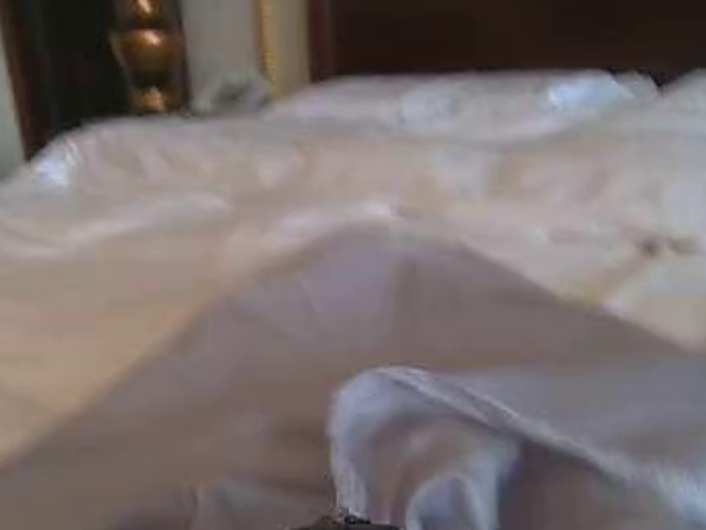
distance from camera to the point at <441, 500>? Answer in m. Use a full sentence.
The point at <441, 500> appears at a camera distance of 0.24 metres.
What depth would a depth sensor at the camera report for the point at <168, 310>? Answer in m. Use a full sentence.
In camera coordinates, the point at <168, 310> has a depth of 0.65 metres.
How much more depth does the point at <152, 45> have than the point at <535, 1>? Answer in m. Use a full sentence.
The distance from the camera to the point at <152, 45> exceeds that to the point at <535, 1> by 0.53 metres.
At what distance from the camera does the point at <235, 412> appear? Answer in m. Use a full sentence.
Measured from the camera, the point at <235, 412> is 0.35 metres away.
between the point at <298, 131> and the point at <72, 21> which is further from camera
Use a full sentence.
Seen from the camera, of the point at <298, 131> and the point at <72, 21> the further one is the point at <72, 21>.
